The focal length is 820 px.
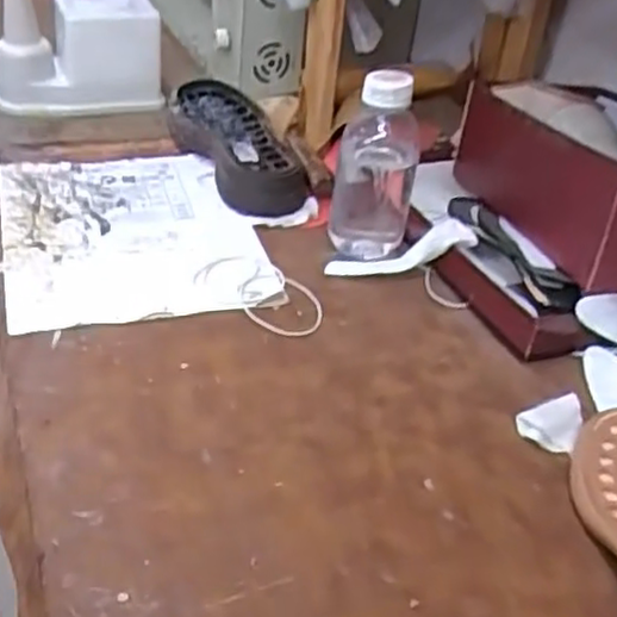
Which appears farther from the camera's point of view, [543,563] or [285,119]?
[285,119]

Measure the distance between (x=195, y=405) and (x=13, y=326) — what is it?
0.583 feet

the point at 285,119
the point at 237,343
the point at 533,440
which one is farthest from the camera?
the point at 285,119

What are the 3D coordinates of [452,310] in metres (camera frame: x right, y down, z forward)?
(0.118, 0.003, 0.706)

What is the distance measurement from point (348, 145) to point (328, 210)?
0.08m

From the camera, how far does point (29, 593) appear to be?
52.2 centimetres

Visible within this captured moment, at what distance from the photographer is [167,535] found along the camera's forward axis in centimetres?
48.2

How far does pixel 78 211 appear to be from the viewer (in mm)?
787

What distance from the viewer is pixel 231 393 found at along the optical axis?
597 mm

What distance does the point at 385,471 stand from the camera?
551mm

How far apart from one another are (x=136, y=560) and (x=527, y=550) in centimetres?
23.6

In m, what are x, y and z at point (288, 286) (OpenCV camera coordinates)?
(-0.018, -0.018, 0.709)

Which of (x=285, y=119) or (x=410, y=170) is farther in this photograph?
(x=285, y=119)

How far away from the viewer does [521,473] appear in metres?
0.56

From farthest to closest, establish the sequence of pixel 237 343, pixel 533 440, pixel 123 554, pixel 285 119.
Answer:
pixel 285 119 > pixel 237 343 > pixel 533 440 > pixel 123 554

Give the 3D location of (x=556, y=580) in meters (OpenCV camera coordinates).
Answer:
(0.144, 0.160, 0.491)

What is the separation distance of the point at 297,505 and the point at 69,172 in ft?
1.60

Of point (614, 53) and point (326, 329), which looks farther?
point (614, 53)

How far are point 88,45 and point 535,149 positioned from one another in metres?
0.55

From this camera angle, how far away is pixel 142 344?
62.6 cm

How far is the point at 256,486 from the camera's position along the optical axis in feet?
1.73

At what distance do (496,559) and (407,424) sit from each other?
0.12 m

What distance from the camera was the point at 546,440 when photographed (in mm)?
583
